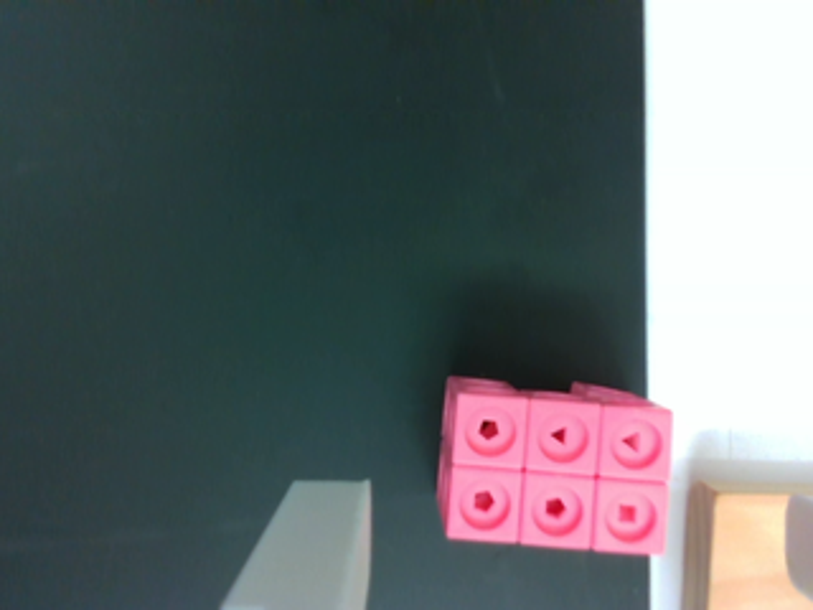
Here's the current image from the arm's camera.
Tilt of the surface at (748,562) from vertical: 89°
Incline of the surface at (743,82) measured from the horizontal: 0°
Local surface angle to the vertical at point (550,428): 80°
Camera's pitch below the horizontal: 89°
